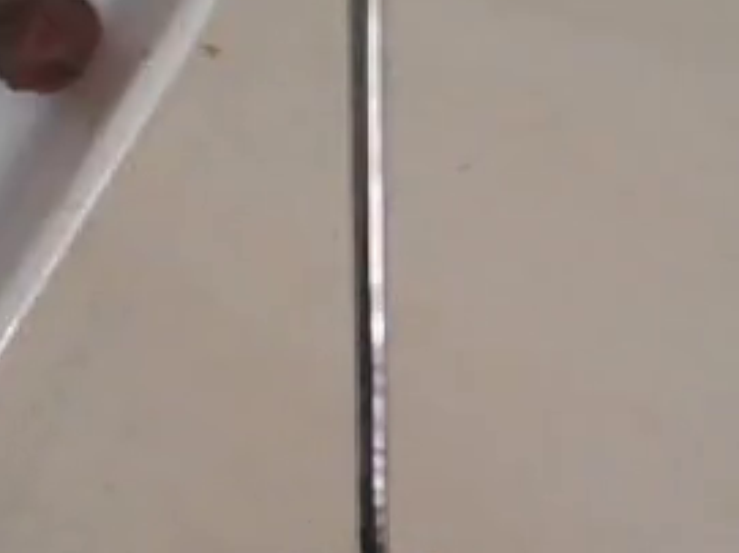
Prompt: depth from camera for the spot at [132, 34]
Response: Looks like 10.7 inches.

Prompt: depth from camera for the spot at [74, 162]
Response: Looks like 10.5 inches.

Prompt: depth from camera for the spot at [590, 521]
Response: Looks like 10.8 inches.

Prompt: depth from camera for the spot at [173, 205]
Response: Looks like 10.8 inches.

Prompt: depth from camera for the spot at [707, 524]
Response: Looks like 10.9 inches.

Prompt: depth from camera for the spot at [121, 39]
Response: Looks like 10.7 inches.

